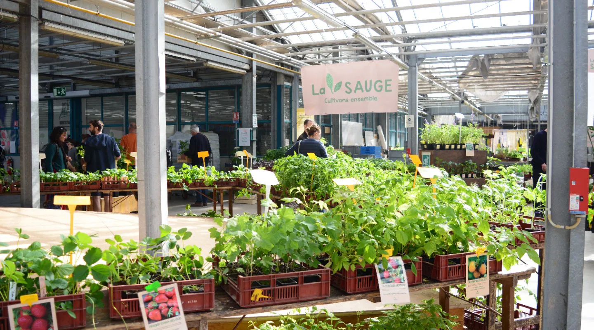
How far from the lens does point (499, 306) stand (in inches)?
140

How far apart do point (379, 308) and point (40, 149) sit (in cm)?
1605

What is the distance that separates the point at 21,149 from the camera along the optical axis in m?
6.16

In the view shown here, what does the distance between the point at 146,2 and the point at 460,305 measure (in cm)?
237

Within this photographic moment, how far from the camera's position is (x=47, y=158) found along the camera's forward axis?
643cm

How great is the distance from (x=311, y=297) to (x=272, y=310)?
0.16 meters

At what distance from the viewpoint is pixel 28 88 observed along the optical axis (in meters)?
6.16

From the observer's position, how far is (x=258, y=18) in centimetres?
1071

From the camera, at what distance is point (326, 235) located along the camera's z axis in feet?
6.60

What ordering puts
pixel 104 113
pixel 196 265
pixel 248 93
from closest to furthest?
pixel 196 265 → pixel 248 93 → pixel 104 113

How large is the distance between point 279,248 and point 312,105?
16.3 ft

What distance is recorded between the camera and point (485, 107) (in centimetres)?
2802

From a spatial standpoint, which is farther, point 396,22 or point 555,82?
point 396,22

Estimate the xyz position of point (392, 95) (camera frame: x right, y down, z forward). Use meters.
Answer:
(1.22, -0.89, 6.08)

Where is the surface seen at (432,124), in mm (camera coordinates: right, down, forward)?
(2279, -676, 8062)

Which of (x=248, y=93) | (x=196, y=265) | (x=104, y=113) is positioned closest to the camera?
(x=196, y=265)

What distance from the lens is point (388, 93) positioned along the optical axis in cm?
609

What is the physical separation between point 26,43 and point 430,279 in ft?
19.9

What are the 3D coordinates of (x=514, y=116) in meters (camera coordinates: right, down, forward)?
(13.16, -2.91, 29.00)

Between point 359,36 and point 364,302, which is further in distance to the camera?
point 359,36

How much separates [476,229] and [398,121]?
74.0 feet

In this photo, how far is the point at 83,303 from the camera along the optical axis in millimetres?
1561

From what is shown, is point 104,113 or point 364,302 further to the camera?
point 104,113
